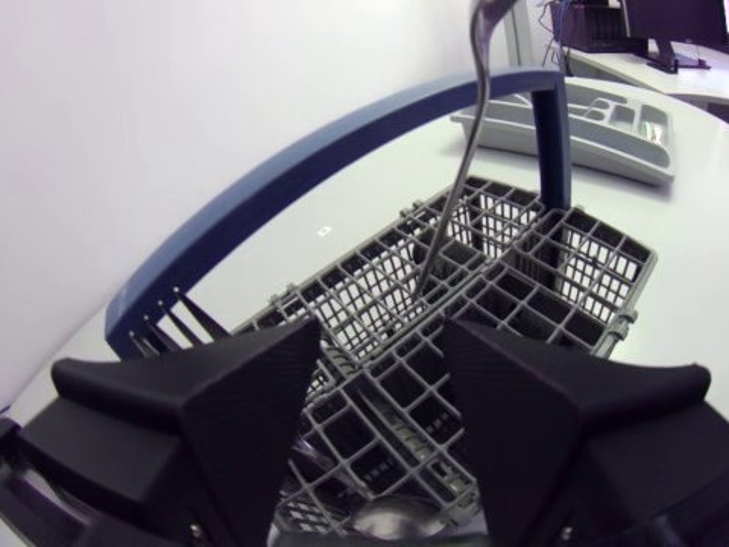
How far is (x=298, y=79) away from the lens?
24.41 inches

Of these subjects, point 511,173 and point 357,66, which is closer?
point 511,173

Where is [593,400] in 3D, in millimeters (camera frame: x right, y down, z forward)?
(32, 19, 38)

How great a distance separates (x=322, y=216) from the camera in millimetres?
482

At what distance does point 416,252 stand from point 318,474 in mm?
134

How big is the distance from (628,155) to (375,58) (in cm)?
62.7

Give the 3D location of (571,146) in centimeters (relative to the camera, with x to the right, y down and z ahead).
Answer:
(27.9, -16.8, 38.1)

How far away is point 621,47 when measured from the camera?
0.836m

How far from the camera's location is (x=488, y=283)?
0.160 metres

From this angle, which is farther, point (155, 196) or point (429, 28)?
point (429, 28)

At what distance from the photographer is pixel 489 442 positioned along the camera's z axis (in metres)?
0.070

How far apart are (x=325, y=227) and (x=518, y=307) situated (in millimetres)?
348

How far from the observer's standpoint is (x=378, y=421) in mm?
130

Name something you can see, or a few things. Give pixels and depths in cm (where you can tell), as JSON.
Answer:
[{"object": "blue handle", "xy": [290, 192], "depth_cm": 8.4}, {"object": "basket", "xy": [549, 274]}]

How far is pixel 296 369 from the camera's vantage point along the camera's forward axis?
3.33 inches

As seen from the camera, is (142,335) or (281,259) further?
(281,259)

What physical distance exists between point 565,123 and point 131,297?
192 mm

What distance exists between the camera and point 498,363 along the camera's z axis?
6.8 centimetres
